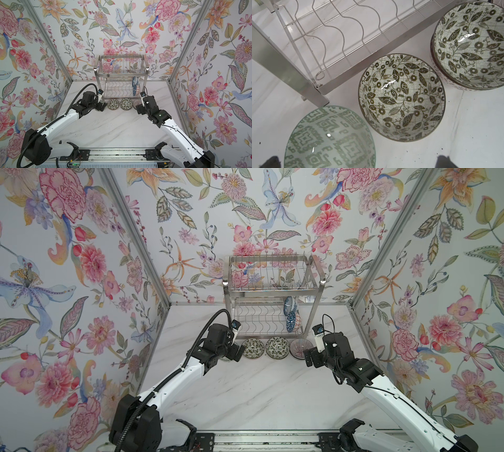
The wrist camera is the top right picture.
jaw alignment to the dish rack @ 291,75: Left: 2.8 inches / up: 0.4 inches
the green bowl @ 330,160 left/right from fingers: Left: 1.6 inches
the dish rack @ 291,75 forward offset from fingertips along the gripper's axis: 3.7 inches
